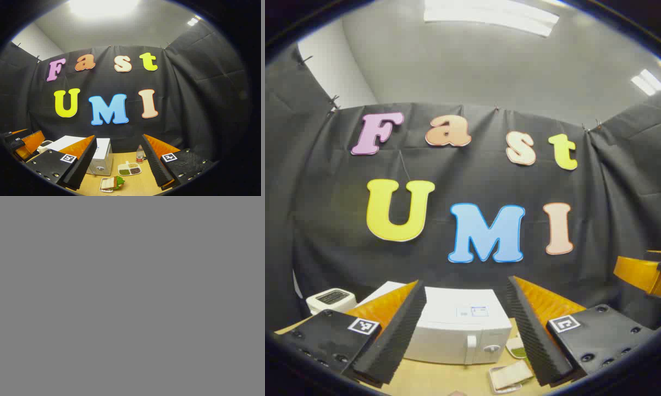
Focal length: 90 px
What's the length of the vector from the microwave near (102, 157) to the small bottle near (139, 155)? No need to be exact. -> roughly 29 cm
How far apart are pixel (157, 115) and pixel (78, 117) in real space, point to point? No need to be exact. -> roughly 75 cm
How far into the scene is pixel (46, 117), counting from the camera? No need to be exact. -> roughly 57 cm
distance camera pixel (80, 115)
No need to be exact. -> roughly 68 cm
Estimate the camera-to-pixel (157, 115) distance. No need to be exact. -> roughly 80 cm
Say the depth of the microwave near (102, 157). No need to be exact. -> roughly 32 cm
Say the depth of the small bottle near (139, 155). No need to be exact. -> roughly 48 cm
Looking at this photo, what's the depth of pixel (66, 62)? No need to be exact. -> roughly 71 cm
